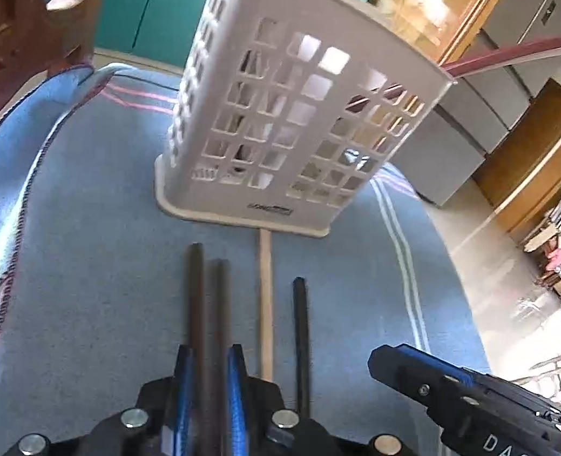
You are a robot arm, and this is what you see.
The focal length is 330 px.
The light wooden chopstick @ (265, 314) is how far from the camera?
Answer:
I'd estimate 17.8 cm.
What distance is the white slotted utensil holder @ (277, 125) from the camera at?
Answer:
17.0 cm.
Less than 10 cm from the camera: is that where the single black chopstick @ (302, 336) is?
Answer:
no
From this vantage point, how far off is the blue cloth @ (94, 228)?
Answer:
15.4 cm or so.
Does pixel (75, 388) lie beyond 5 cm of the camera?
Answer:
yes
